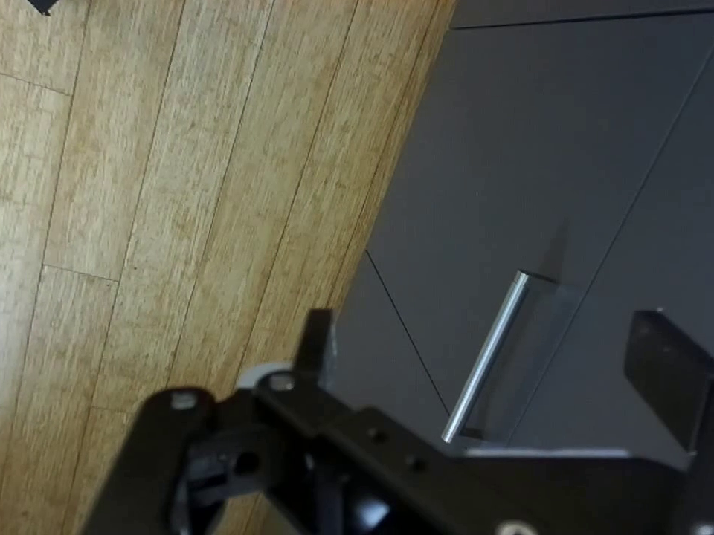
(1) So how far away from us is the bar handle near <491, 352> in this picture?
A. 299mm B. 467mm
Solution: B
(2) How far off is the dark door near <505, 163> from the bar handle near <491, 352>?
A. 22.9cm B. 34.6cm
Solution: A
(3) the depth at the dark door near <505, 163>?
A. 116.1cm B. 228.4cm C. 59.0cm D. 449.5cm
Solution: C
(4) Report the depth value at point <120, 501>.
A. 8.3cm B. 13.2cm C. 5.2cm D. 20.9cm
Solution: A
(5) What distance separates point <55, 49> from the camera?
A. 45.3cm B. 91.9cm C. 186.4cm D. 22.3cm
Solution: B
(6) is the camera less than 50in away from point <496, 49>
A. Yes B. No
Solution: A
